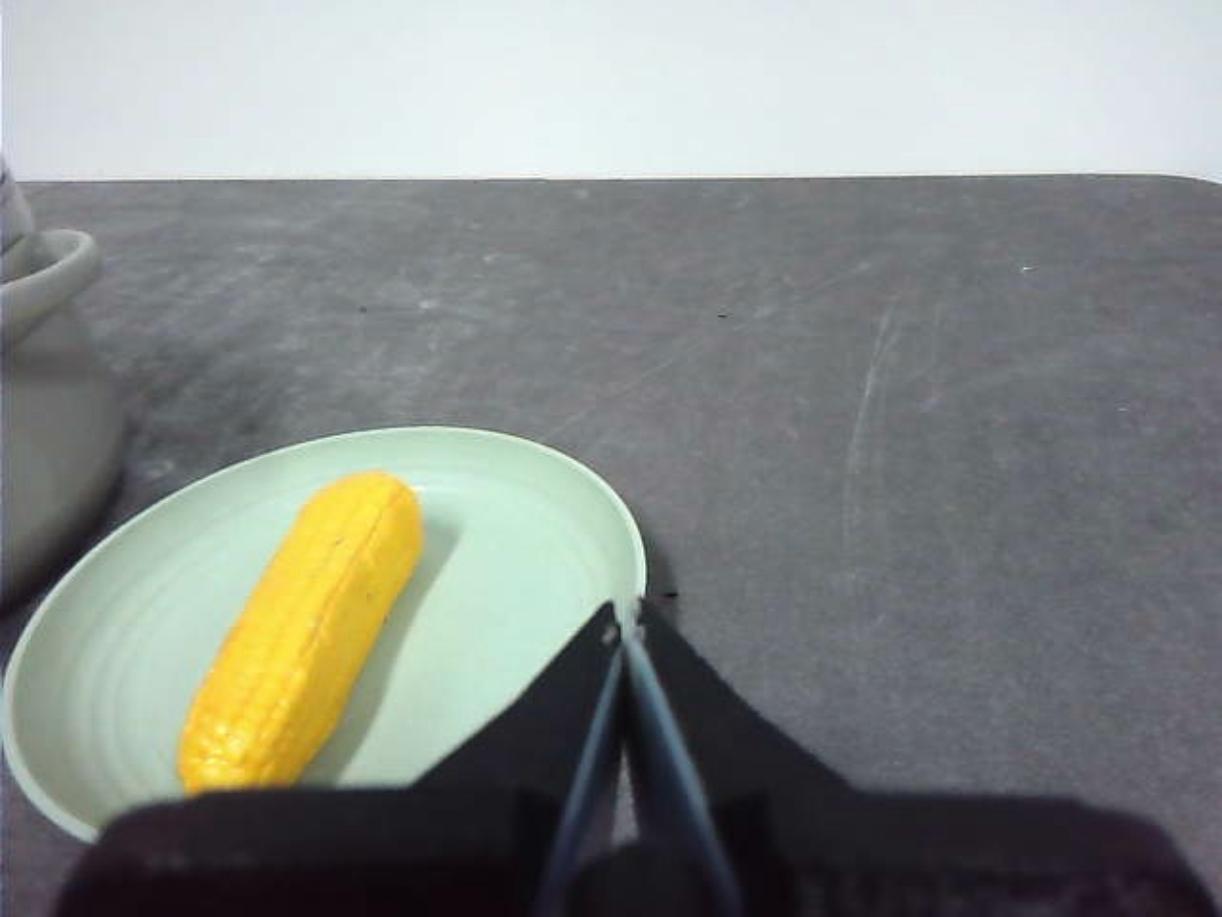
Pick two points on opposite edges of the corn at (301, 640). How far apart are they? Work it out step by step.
True size ≈ 4.0 cm
Endpoints: (242, 609), (361, 672)
Size in pixels = √((361 − 242)² + (672 − 609)²) = 135 px
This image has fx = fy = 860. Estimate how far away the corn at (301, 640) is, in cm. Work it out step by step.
Distance from the camera = focal length × true size ÷ size in pixels = 860 × 4.0 ÷ 135 = 25.5 cm
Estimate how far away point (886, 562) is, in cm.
32.4
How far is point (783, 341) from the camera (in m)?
0.484
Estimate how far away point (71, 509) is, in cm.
32.3
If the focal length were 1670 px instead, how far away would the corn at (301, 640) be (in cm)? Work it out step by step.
Distance from the camera = focal length × true size ÷ size in pixels = 1670 × 4.0 ÷ 135 = 49.5 cm
